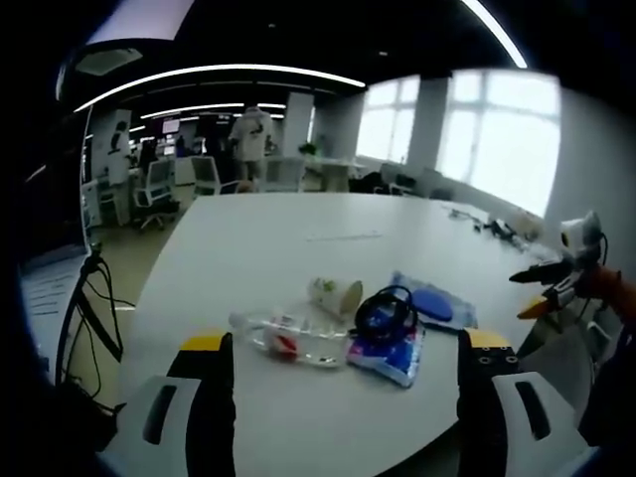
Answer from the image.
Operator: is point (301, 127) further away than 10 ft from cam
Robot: yep
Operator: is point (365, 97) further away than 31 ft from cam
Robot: nope
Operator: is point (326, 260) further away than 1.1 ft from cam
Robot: yep
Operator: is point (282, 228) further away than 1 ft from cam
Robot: yep
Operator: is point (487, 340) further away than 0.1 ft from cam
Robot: yep
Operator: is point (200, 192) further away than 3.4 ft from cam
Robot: yep
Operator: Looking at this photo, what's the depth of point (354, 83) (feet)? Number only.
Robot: 11.6
